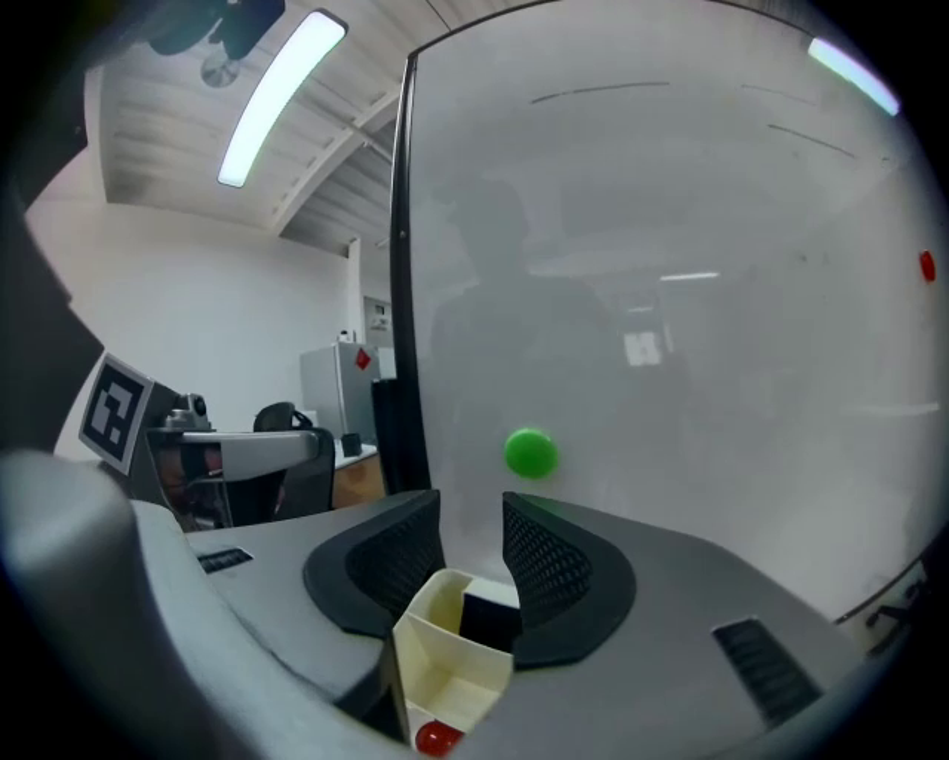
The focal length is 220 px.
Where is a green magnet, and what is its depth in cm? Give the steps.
Pixel: (533, 453)
Endpoints: (504, 454), (558, 454)
Apparent span = 558 - 504 = 54 px
Real span ~ 3.1 cm
Distance from the camera = focal length * real span / apparent span = 220 * 3.1 / 54 = 12.6 cm
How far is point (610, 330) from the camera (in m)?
0.11
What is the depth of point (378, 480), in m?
0.94
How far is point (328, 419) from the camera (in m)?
1.88
